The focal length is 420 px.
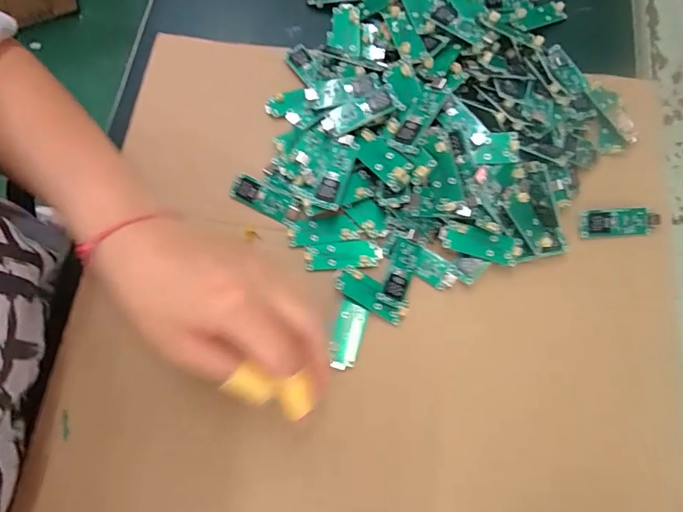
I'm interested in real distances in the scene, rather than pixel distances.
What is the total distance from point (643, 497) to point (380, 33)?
0.35m

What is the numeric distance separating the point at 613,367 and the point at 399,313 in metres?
0.14

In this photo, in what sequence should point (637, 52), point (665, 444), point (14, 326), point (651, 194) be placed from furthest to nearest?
1. point (637, 52)
2. point (651, 194)
3. point (665, 444)
4. point (14, 326)

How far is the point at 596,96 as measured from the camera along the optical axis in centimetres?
30.3

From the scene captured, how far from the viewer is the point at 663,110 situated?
0.32 metres

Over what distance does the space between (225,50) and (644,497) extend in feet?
1.40

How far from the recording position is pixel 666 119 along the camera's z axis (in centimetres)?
31.4

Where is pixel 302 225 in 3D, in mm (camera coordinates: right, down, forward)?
(-27, -22, 293)

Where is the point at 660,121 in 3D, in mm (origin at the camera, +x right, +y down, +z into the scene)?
(238, -101, 313)

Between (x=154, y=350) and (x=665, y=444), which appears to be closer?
(x=154, y=350)

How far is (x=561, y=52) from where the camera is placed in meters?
0.32

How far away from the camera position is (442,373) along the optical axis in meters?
0.30

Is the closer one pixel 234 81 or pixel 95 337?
pixel 95 337

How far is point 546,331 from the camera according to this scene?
11.28 inches

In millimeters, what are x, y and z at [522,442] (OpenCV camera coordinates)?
(121, 126, 282)

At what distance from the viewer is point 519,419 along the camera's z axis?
0.937 feet

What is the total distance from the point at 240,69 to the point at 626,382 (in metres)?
0.37

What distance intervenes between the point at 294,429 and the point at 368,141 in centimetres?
20.3

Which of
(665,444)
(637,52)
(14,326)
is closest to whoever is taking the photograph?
(14,326)

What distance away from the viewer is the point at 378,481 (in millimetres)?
283

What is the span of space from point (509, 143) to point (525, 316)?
117 mm

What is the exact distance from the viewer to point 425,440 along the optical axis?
292 millimetres
